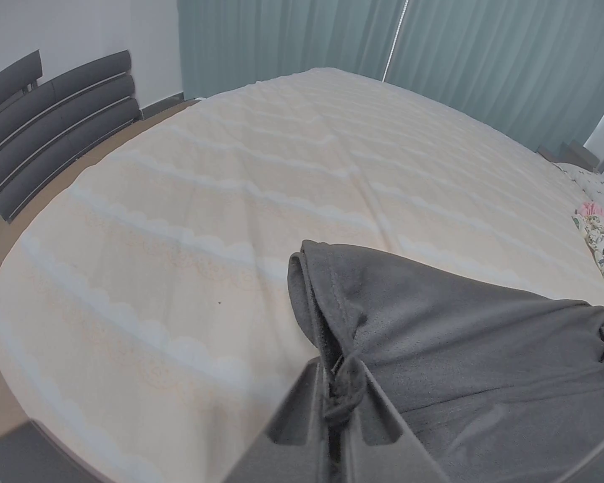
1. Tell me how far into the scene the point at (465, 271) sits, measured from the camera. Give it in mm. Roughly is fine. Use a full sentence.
The z-distance from the camera to the point at (465, 271) is 173 mm.
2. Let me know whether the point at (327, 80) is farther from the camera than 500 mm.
yes
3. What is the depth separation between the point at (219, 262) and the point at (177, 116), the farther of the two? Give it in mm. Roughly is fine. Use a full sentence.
Behind the point at (219, 262), at a greater camera distance, sits the point at (177, 116), by 171 mm.
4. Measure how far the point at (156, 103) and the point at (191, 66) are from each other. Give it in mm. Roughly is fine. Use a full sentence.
The Euclidean distance from the point at (156, 103) to the point at (191, 66) measures 432 mm.
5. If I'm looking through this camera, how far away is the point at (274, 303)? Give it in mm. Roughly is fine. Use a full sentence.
The camera's distance to the point at (274, 303) comes out to 140 mm.
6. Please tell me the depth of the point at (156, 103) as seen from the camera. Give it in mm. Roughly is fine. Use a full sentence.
The depth of the point at (156, 103) is 1420 mm.
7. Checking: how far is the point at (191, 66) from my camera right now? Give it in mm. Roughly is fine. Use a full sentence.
The picture puts the point at (191, 66) at a depth of 1460 mm.
